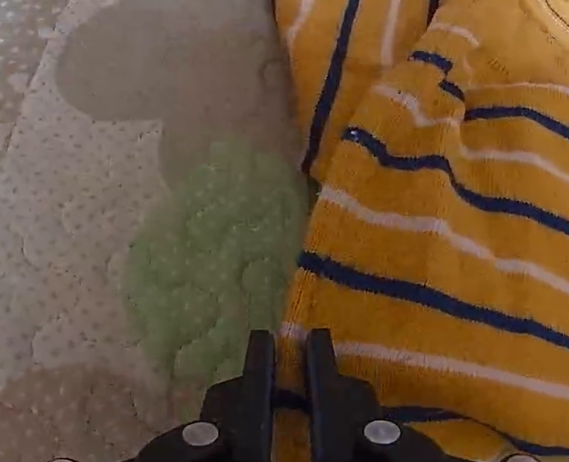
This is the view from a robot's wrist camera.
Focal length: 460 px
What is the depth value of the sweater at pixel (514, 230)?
Roughly 139mm from the viewpoint.
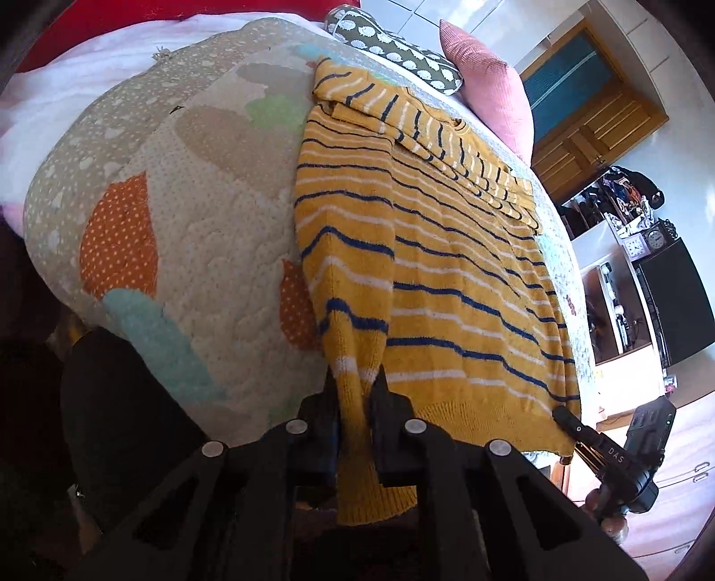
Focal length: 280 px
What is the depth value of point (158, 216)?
Roughly 125mm from the viewpoint.
